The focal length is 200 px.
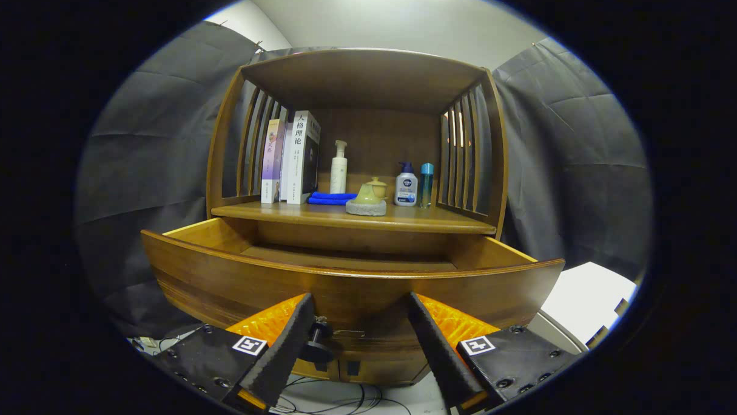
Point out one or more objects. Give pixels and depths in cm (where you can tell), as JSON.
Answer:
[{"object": "pulled-out wooden drawer", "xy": [349, 284], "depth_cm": 13.4}, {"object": "small dark knob", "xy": [318, 344]}]

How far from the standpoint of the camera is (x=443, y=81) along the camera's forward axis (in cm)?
36.7

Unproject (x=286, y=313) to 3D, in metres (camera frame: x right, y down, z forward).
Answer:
(-0.053, 0.077, 0.102)

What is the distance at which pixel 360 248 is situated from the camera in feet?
1.537

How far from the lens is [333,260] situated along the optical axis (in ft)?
1.325

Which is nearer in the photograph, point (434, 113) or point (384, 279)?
point (384, 279)

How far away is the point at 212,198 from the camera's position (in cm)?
29.9

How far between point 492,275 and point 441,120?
2.044 feet

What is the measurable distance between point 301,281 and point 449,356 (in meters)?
0.116

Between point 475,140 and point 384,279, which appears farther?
point 475,140

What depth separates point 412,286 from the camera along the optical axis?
0.135m

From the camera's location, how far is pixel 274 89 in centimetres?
41.6

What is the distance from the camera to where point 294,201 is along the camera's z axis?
0.447 meters

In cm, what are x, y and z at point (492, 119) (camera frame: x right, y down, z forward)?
(24.3, -20.3, 29.7)

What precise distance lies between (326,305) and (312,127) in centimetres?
50.4

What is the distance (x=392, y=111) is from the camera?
610 millimetres

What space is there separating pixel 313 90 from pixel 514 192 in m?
1.067

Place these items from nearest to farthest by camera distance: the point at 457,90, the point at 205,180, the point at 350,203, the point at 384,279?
1. the point at 384,279
2. the point at 350,203
3. the point at 457,90
4. the point at 205,180
